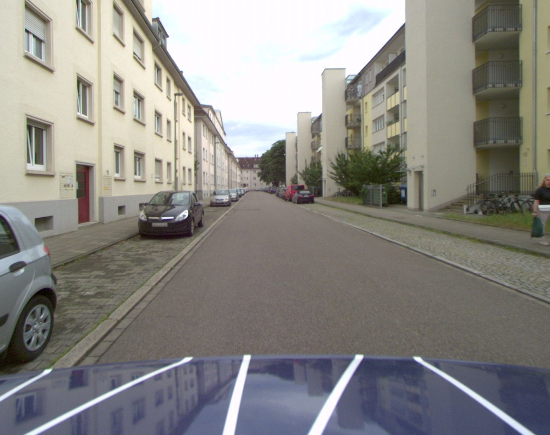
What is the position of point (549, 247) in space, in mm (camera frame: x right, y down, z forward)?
(6491, 685, 8591)

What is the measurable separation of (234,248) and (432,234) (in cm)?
689

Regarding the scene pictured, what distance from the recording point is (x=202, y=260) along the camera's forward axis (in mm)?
7624

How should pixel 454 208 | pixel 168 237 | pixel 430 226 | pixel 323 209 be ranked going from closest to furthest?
pixel 168 237
pixel 430 226
pixel 454 208
pixel 323 209

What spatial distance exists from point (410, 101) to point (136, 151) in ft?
51.4

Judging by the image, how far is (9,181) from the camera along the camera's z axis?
7500 millimetres

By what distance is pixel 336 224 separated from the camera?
15496 mm

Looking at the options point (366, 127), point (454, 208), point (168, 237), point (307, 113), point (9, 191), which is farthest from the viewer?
point (307, 113)

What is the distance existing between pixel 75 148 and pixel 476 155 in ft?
62.1

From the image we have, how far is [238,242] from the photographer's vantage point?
9996 mm

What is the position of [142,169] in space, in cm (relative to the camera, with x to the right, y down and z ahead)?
(-726, -263, 1739)

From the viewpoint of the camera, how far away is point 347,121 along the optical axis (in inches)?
1610

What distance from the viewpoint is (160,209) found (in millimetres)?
10456

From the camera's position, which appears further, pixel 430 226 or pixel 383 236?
pixel 430 226

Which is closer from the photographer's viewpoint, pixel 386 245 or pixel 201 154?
pixel 386 245

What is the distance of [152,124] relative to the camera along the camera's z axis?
60.6 ft

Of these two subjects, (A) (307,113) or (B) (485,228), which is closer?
(B) (485,228)

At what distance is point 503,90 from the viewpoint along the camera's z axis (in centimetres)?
1696

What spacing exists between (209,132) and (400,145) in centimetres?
2620

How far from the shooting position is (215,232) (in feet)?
40.4

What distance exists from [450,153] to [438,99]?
290cm

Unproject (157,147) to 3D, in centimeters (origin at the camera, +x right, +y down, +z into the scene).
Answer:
(-752, -444, 2019)

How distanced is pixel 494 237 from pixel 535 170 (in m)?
8.66
